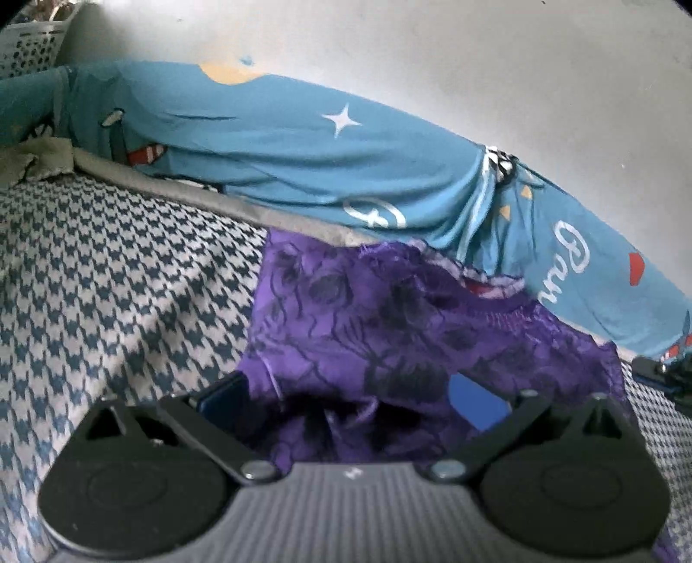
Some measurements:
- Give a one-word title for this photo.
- Laundry
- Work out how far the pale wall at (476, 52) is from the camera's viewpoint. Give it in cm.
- About 34.2 centimetres
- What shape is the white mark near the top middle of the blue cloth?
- It is a four-pointed star.
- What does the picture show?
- A robot gripper faces a purple patterned garment laid on a houndstooth cover, with a blue printed cloth behind it against a pale wall.
